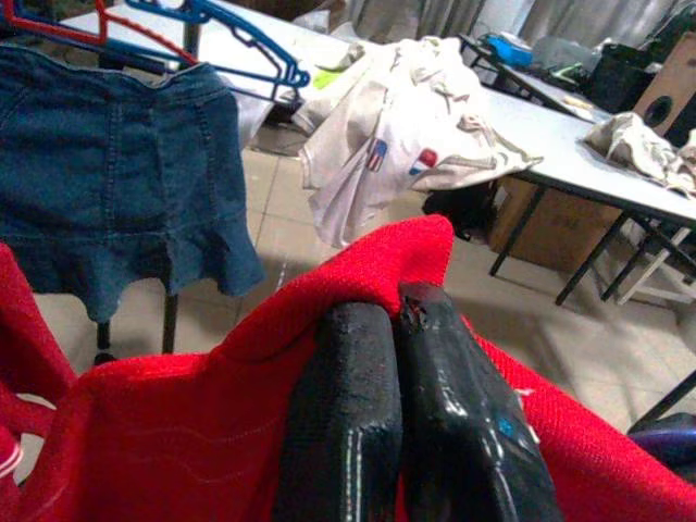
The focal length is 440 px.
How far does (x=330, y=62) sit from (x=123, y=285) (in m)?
0.519

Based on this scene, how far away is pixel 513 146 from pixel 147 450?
2.600ft

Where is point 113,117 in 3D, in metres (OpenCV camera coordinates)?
(-0.241, -0.145, 0.444)

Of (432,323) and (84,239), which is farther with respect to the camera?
(84,239)

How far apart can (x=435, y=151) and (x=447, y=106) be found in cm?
11.9

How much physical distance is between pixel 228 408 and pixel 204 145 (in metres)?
0.442

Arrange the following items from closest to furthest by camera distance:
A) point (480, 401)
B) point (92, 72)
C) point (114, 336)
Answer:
point (480, 401) < point (92, 72) < point (114, 336)

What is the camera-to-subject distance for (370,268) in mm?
81

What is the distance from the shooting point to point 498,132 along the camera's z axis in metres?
0.817

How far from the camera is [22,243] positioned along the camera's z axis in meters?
0.466

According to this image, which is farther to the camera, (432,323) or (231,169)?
(231,169)

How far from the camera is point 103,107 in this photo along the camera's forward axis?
435mm

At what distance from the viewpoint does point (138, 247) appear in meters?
0.519

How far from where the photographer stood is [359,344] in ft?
0.216

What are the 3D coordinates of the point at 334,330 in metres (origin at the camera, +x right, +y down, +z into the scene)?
(-0.003, 0.011, 0.070)

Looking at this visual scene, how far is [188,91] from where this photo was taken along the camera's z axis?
0.456m

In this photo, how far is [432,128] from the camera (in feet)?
2.392

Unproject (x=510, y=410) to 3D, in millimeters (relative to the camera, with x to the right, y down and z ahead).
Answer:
(22, 21, 61)

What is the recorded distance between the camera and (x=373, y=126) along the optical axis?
0.713m

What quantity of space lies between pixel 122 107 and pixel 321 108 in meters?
0.328

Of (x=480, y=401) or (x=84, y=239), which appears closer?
(x=480, y=401)

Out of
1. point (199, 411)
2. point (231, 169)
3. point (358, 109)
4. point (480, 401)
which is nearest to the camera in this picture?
point (480, 401)
